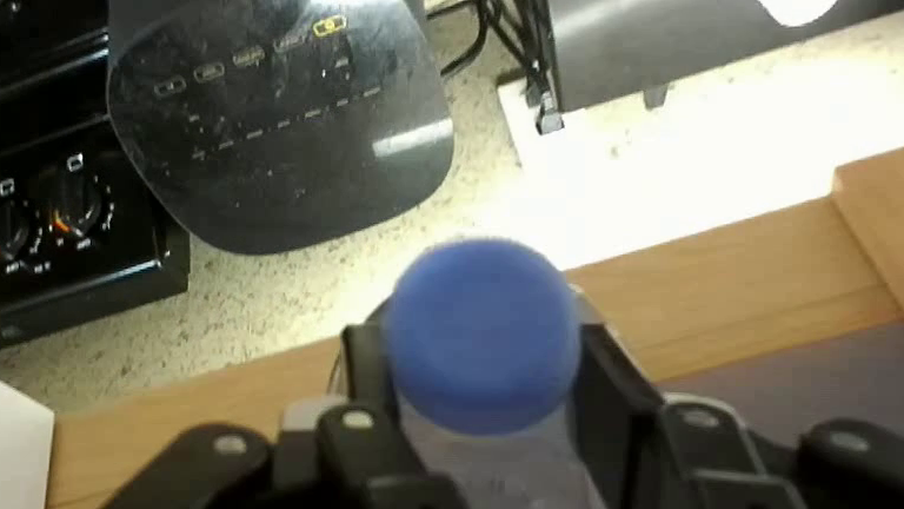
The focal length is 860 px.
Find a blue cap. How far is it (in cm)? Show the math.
Location: (480, 317)
Endpoints: (384, 338), (579, 338)
Size in pixels = 579 − 384 = 195 px
Real size ≈ 3.4 cm
Depth = focal length × real size / size in pixels = 860 × 3.4 / 195 = 15.0 cm
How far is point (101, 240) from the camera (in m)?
0.756
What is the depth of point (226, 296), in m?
0.843
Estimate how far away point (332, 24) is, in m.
0.619
